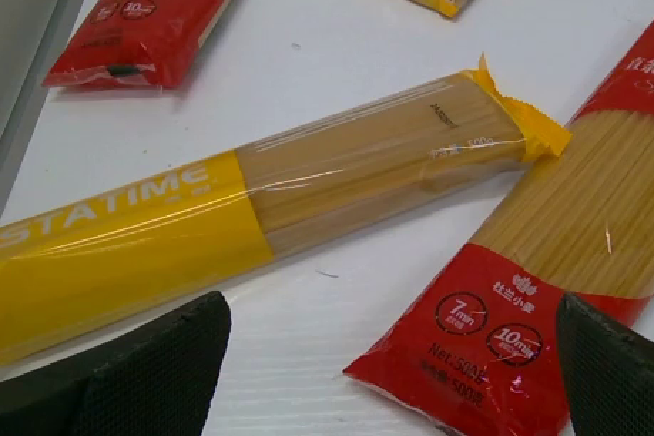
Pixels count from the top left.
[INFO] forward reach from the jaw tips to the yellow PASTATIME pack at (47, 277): 56 mm
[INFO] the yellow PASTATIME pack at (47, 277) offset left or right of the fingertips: left by 151 mm
